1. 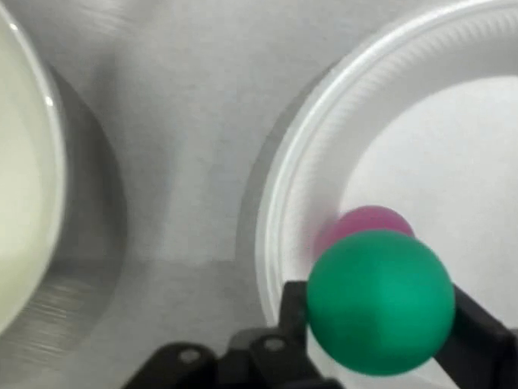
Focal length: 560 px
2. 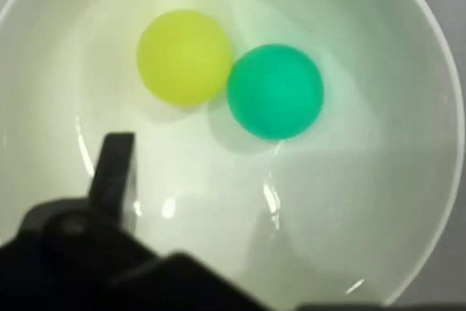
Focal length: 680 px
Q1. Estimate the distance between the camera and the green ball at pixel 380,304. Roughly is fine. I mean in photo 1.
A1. 6 inches

